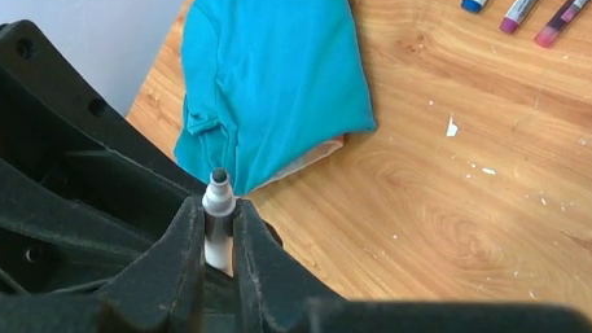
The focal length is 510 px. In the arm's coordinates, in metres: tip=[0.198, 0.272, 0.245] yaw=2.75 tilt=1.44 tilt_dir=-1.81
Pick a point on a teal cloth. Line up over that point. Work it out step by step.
Teal cloth: pixel (275, 82)
Where the gripper would land: (515, 310)
Offset right in the image ≈ -0.151 m
Offset up in the image ≈ 0.229 m
Image right, in the arm's axes = (cos(yaw), sin(yaw)) = (cos(2.75), sin(2.75)) = (-0.924, 0.382)
Image up, in the arm's axes = (-sin(yaw), cos(yaw)) = (-0.382, -0.924)
Move = offset right × image right + offset up × image up = -0.151 × (-0.924, 0.382) + 0.229 × (-0.382, -0.924) = (0.052, -0.269) m
Goal = tip + move = (0.198, 0.272) + (0.052, -0.269) = (0.250, 0.003) m
Length of the move = √(0.052² + (-0.269)²) = 0.274 m
Lined up before the move (within 0.02 m)? 0.274 ≥ 0.02, so no
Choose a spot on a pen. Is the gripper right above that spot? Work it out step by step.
Pen: pixel (526, 3)
Where the gripper would land: (515, 310)
Offset right in the image ≈ 0.062 m
Offset up in the image ≈ 0.186 m
Image right, in the arm's axes = (cos(yaw), sin(yaw)) = (cos(2.75), sin(2.75)) = (-0.924, 0.382)
Image up, in the arm's axes = (-sin(yaw), cos(yaw)) = (-0.382, -0.924)
Move = offset right × image right + offset up × image up = 0.062 × (-0.924, 0.382) + 0.186 × (-0.382, -0.924) = (-0.128, -0.148) m
Goal = tip + move = (0.198, 0.272) + (-0.128, -0.148) = (0.070, 0.124) m
Length of the move = √((-0.128)² + (-0.148)²) = 0.196 m
Lined up (within 0.02 m)? 0.196 ≥ 0.02, so no
